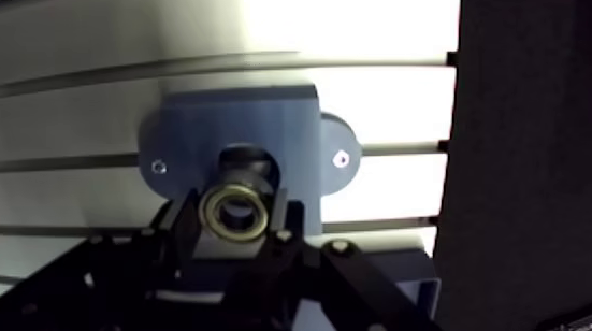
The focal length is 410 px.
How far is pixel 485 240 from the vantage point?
4.687 ft

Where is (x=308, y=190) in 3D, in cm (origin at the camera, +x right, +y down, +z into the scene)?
(0.6, 1.2, 20.3)

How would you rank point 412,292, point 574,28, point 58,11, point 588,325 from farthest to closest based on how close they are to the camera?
point 588,325
point 574,28
point 412,292
point 58,11

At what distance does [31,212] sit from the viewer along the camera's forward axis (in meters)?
0.23

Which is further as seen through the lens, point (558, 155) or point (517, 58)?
point (558, 155)

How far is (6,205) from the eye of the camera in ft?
0.76

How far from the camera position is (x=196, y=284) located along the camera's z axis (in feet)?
0.75

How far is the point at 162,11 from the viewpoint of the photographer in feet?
0.61

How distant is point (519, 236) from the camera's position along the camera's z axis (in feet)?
4.69

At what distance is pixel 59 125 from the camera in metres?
0.21

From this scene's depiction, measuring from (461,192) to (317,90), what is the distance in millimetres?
1264

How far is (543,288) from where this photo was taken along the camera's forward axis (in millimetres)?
1566

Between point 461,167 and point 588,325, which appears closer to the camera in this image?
point 461,167

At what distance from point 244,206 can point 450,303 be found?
1.64m

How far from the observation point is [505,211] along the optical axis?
137.2cm

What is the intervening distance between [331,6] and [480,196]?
132.7 cm

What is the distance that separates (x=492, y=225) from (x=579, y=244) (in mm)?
532

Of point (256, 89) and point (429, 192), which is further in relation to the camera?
point (429, 192)

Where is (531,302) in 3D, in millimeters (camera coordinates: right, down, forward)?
(1081, 636, 1600)

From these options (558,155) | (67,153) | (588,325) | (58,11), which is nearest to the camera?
(58,11)

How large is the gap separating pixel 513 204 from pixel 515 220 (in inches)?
3.21

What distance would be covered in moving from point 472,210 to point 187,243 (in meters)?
1.39

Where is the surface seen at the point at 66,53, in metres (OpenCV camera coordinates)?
(-0.124, -0.060, 0.191)
